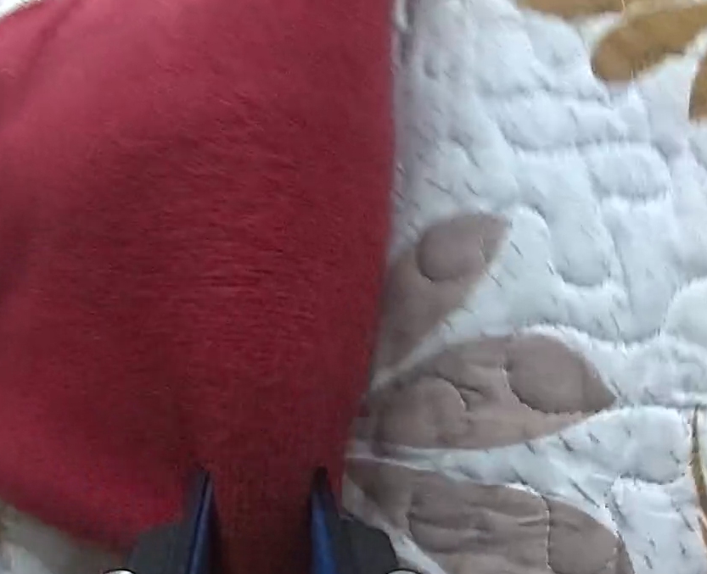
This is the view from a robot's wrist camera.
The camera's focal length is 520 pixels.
extra camera distance the spot at (479,59) compared to the spot at (616,213) (m): 0.026
the spot at (593,278) distance from viewpoint (m): 0.113
depth of the spot at (208,84) (m): 0.127
d(the spot at (479,59), the spot at (367,442)) (m): 0.112
camera depth of the spot at (367,442) (m): 0.128
